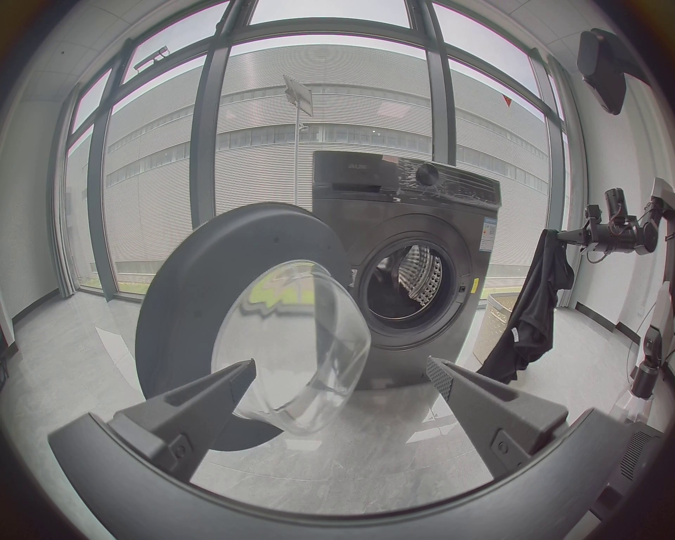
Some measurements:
- Work out how far the spot at pixel [347, 210] is from the camera's viewpoint.
- Approximately 44.7 centimeters.
- Check whether the distance from the camera to the spot at pixel [364, 148] is below 71 centimeters.
- No.
- Of the spot at pixel [176, 265] and the spot at pixel [497, 333], which sits deeper in the scene?
- The spot at pixel [497, 333].
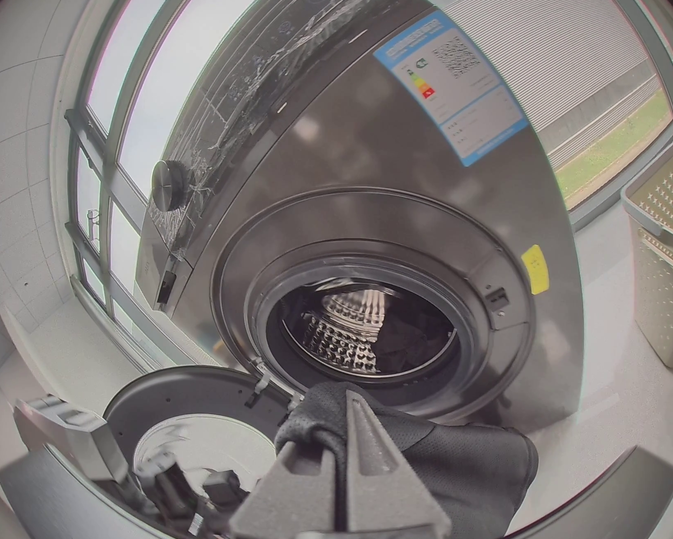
- Work out how far the spot at pixel [153, 271] is from the camera's viewpoint.
- Approximately 28.9 centimeters.
- Check whether the distance from the camera to the spot at pixel [398, 345] is below 20 centimeters.
- No.
- Of the spot at pixel [413, 164] and the spot at pixel [490, 298], which sits deeper in the scene?
- The spot at pixel [490, 298].
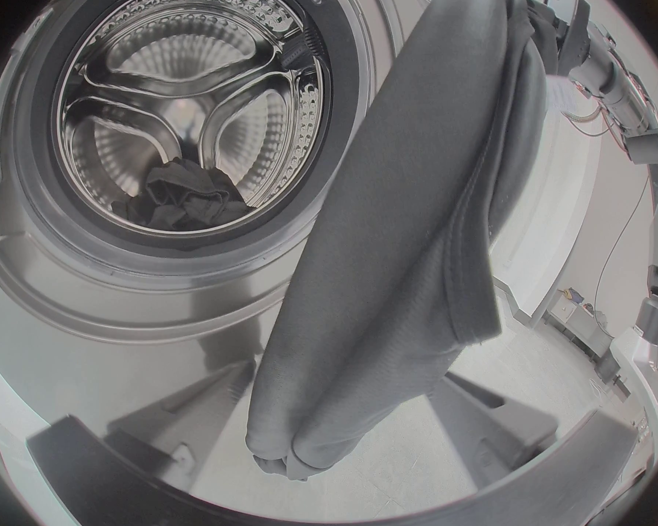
- Work out how far the spot at pixel [217, 351] is from the camera's viewpoint.
- Approximately 20.8 centimeters.
- Check whether the distance from the camera to the spot at pixel [181, 286] is below 11 centimeters.
- No.
- Of the spot at pixel [237, 249] and the spot at pixel [200, 159], which sits deeper in the scene?
- The spot at pixel [200, 159].
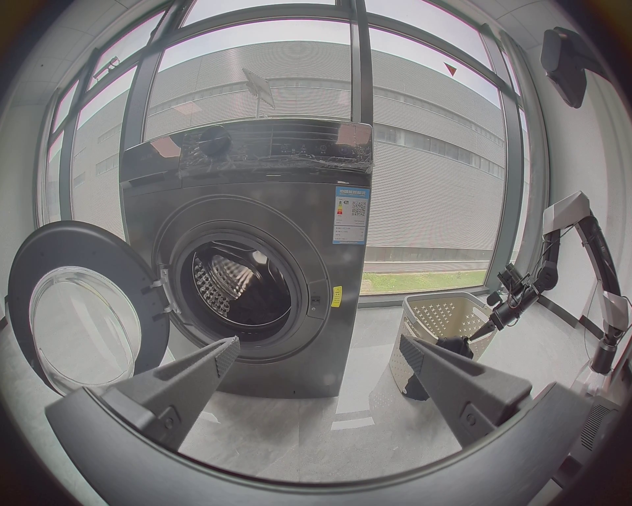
- Work out how far the spot at pixel [295, 171] is from the camera's viewpoint.
- Approximately 28.5 centimeters.
- Check whether the distance from the camera to the spot at pixel [195, 239] is below 20 centimeters.
- No.
- Of the spot at pixel [436, 273] and the spot at pixel [429, 211], which sits deeper in the scene?
- The spot at pixel [436, 273].
